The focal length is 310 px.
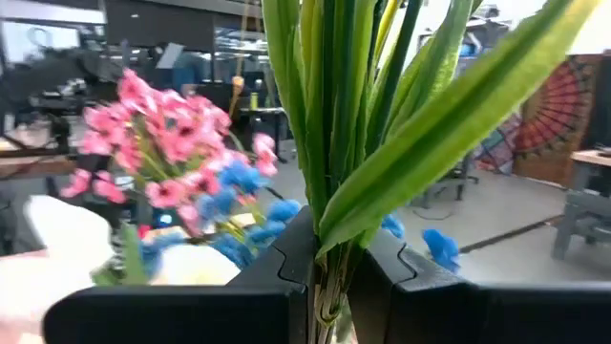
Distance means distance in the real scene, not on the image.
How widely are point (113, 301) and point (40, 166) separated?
1640mm

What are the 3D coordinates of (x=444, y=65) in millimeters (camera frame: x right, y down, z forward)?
(37, -27, 80)

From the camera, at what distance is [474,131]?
6.8 centimetres

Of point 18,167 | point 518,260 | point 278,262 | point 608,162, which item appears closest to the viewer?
point 278,262

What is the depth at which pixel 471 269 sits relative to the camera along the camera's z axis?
7.101ft

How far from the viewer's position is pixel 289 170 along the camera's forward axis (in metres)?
4.23

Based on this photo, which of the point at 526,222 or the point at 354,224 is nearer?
the point at 354,224

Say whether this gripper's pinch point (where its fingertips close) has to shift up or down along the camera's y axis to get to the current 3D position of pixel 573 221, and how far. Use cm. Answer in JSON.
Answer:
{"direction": "down", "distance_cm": 37.5}

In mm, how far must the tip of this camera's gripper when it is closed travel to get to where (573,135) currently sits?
4769

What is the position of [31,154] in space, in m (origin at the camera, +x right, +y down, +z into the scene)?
(-1.170, -0.063, 1.328)

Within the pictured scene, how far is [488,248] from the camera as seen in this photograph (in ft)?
8.01

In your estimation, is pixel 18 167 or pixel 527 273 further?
pixel 527 273

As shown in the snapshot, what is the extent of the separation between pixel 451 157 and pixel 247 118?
4467mm

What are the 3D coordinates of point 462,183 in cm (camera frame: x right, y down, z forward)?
(179.5, 16.8, 349.1)

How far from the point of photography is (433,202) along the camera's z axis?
132.07 inches

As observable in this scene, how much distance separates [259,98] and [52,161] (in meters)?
3.35

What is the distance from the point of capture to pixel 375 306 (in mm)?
68

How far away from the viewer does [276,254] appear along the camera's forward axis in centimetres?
7.0

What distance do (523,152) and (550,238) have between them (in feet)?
6.19

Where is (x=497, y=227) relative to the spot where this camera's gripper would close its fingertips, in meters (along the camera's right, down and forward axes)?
(1.749, 0.514, 2.682)

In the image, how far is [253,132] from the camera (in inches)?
177.95

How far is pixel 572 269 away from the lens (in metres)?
2.18

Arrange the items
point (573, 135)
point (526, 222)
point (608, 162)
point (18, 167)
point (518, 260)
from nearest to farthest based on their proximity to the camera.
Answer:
1. point (18, 167)
2. point (608, 162)
3. point (518, 260)
4. point (526, 222)
5. point (573, 135)

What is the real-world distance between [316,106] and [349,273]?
4.6cm

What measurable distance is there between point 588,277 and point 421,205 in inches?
54.59

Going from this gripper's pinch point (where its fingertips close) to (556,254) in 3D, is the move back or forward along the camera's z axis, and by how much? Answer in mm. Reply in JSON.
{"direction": "forward", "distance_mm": 2262}
